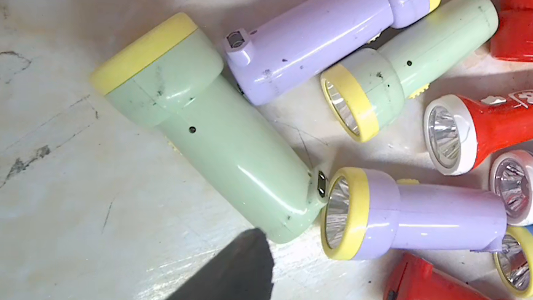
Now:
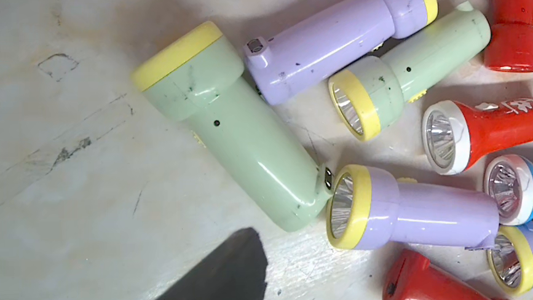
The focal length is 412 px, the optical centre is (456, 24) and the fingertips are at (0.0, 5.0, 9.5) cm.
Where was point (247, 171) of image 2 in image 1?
[229, 180]
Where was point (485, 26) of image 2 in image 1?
[493, 12]
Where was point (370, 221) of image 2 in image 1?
[369, 229]
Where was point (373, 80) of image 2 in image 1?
[370, 76]
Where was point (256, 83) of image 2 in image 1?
[237, 82]
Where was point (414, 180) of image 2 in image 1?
[416, 181]
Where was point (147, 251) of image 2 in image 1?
[121, 268]
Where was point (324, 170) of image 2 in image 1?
[317, 174]
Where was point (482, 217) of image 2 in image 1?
[489, 219]
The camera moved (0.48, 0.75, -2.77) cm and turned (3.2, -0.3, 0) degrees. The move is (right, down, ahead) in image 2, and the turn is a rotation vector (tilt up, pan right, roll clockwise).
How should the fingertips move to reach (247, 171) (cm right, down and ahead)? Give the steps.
In image 1: (229, 180)
Lens distortion: small
With the camera's turn undone = (229, 180) rotated by (-3.2, 0.3, 0) degrees = (227, 206)
Disparity in y = 206 - 171 = 35 px
Pixels from centre = 206 - 24 = 182 px
Depth = (focal length · move down - pixels from centre · move ahead) / disparity = (412 · 0.75 - 182 · (-2.77)) / 35 = (309 - (-504.14)) / 35 = 813.14 / 35 = 23.2 cm
Right of the camera ≈ -11.8 cm
Down from the camera ≈ 7.8 cm
Offset = (right, down, depth) - fingertips = (-11.8, 7.8, 23.2) - (0.0, 5.0, 9.5) = (-11.8, 2.8, 13.7) cm
Is that point where the fingertips would close? no
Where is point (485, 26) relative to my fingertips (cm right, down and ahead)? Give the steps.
In image 1: (493, 12)
Lens distortion: small
With the camera's turn undone = (493, 12) rotated by (-3.2, 0.3, 0) degrees = (495, 35)
Disparity in x = 495 - 485 = 10 px
Pixels from centre = 495 - 456 = 39 px
Depth = (focal length · move right - pixels from centre · move ahead) / disparity = (412 · 0.48 - 39 · (-2.77)) / 10 = (197.76 - (-108.03)) / 10 = 305.79 / 10 = 30.6 cm
Right of the camera = (x - centre x) · depth / focal length = (485 - 456) · 30.6 / 412 = 2.2 cm
Down from the camera = (y - centre y) · depth / focal length = (26 - 24) · 30.6 / 412 = 0.1 cm
Offset = (right, down, depth) - fingertips = (2.2, 0.1, 30.6) - (0.0, 5.0, 9.5) = (2.2, -4.9, 21.1) cm
Is that point where the fingertips would close? no
